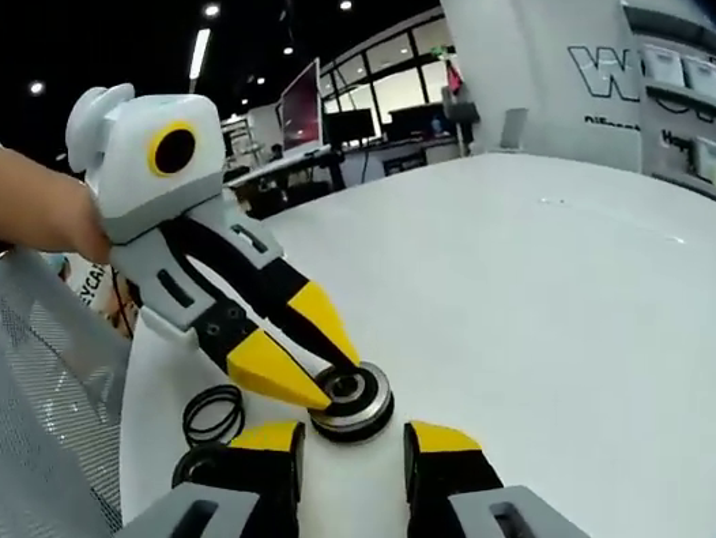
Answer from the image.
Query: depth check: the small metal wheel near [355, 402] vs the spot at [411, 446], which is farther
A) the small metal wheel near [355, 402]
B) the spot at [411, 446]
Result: A) the small metal wheel near [355, 402]
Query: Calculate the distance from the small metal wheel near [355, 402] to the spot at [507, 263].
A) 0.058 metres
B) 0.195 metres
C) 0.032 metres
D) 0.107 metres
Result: B) 0.195 metres
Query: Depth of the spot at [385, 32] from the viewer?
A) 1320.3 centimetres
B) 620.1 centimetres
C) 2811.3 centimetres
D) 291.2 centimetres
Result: D) 291.2 centimetres
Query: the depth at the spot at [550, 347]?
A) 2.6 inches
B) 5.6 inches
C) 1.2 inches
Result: B) 5.6 inches
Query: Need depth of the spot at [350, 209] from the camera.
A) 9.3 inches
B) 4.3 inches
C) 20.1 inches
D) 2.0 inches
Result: C) 20.1 inches
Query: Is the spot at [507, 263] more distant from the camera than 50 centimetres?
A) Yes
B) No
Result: B) No
